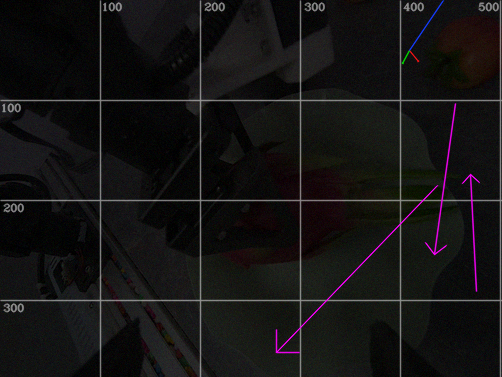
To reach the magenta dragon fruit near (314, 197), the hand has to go right.
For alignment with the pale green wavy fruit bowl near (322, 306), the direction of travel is right.
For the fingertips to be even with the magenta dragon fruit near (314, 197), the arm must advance 4.5 in.
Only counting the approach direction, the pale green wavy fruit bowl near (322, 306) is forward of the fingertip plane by 3.9 in.
